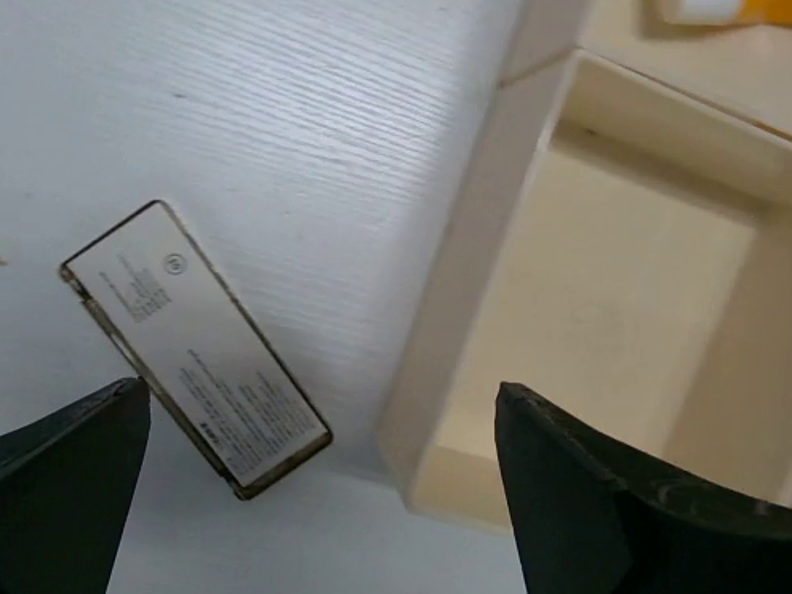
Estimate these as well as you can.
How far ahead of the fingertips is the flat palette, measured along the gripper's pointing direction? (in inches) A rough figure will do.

3

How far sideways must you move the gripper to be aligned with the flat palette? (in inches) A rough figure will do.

2 left

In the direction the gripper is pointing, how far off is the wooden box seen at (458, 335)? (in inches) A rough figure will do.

2

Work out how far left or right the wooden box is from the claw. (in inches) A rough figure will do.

2 right

